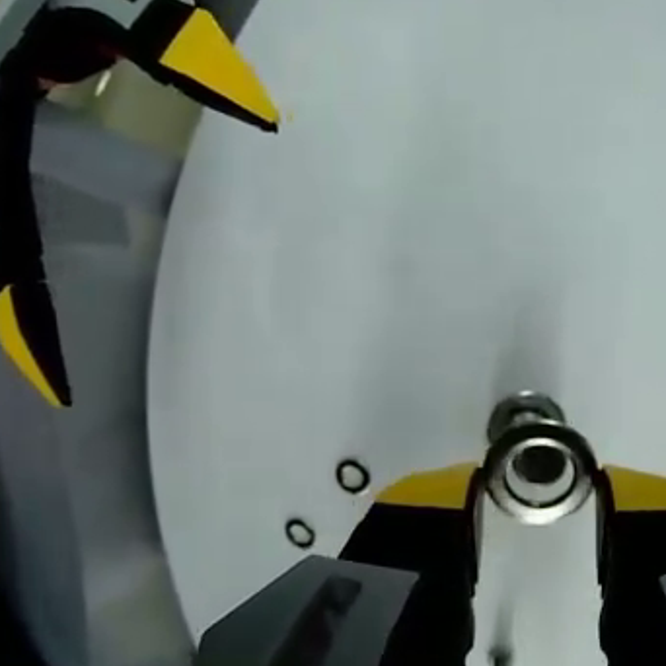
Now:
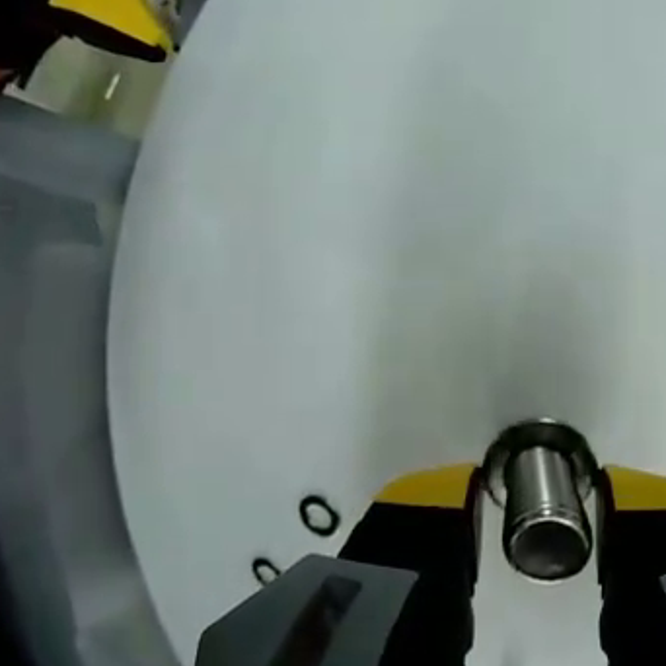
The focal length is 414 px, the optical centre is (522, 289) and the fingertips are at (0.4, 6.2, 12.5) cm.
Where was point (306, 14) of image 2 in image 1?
[336, 59]
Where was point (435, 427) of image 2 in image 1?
[438, 420]
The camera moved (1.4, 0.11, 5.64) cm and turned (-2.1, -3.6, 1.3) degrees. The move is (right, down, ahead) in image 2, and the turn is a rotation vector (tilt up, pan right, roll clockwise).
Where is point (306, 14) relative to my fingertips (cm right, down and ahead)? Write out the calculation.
Match in image 1: (336, 59)
Lens distortion: too large to triangulate
Depth ≈ 16.3 cm
Right of the camera ≈ -11.6 cm
Down from the camera ≈ -14.7 cm
From the fingertips = (right, down, depth) - fingertips = (-11.6, -14.7, 16.3) - (0.4, 6.2, 12.5) = (-12.0, -20.9, 3.8) cm
Between the fingers? no
